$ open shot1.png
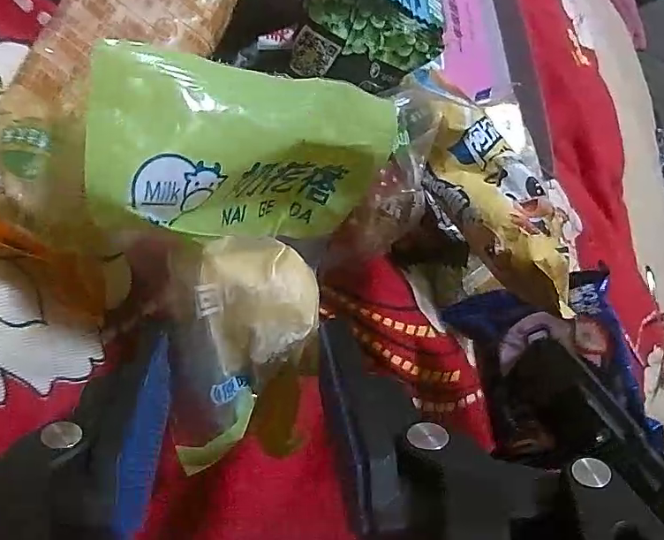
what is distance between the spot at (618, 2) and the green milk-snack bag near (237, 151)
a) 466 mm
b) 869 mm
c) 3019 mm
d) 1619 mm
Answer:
d
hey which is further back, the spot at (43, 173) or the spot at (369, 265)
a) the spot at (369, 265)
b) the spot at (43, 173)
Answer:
a
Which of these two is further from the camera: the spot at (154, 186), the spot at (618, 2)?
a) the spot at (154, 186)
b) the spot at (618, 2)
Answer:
b
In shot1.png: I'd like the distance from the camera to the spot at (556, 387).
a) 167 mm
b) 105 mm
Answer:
a
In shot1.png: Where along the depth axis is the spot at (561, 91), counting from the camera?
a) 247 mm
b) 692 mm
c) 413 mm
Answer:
c
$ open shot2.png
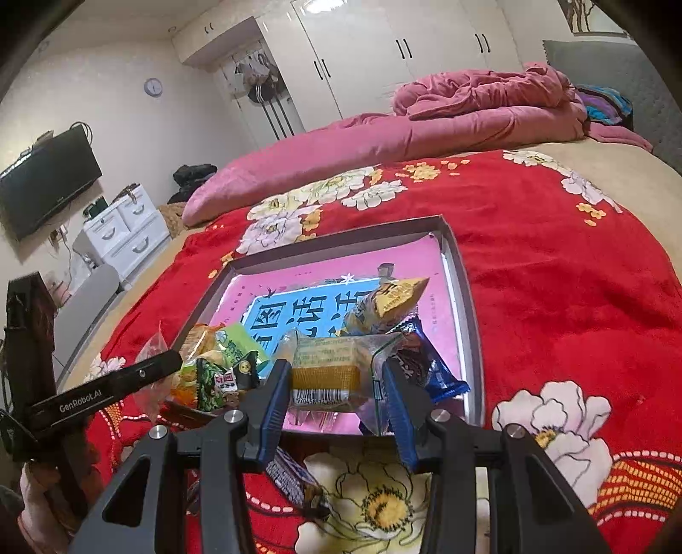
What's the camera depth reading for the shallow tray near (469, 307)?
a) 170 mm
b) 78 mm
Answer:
a
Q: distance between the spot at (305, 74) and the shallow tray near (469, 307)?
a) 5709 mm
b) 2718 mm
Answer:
b
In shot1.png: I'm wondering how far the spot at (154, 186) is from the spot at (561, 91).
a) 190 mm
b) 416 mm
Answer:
b
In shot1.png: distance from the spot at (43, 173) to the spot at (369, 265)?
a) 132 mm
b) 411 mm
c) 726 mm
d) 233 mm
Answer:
a
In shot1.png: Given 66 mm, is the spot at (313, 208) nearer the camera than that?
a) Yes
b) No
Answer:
b
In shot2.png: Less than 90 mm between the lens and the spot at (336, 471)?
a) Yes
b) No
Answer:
b
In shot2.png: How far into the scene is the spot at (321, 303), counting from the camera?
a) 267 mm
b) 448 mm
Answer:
a
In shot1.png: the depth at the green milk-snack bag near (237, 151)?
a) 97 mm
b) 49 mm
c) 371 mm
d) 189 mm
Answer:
a
